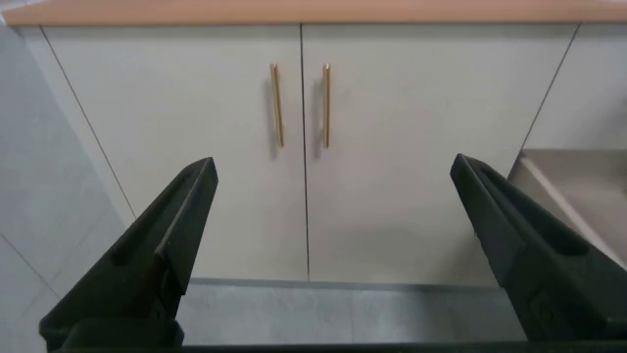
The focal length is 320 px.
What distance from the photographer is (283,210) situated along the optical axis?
2.265 ft

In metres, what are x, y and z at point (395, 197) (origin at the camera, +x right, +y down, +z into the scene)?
(0.172, 0.032, 0.657)

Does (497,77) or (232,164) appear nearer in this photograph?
(497,77)

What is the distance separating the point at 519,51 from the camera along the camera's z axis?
0.467 m

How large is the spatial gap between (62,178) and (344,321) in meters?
0.726

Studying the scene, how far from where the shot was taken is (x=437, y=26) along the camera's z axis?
450mm

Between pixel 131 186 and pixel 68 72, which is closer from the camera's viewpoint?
pixel 68 72

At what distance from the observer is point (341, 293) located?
92.9cm

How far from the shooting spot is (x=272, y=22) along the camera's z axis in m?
0.449

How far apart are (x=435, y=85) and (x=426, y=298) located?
649mm

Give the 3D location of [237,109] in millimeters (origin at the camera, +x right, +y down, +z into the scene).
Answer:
(-126, -124, 544)

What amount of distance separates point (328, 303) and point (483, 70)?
70.0 cm

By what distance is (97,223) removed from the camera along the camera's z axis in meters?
0.657

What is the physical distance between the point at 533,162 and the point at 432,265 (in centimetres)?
33.6

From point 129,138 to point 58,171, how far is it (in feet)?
0.426

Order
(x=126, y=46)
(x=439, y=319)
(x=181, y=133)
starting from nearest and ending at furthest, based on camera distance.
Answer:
(x=126, y=46)
(x=181, y=133)
(x=439, y=319)

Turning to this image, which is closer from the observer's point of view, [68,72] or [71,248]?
[68,72]

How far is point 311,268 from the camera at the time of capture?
2.684ft

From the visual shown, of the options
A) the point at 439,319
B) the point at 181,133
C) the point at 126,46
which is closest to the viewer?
the point at 126,46

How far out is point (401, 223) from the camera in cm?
70.4

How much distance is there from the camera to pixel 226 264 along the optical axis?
32.13 inches

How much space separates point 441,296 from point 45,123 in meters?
1.004

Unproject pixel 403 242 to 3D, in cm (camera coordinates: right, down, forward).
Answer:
(21.3, 14.1, 74.4)
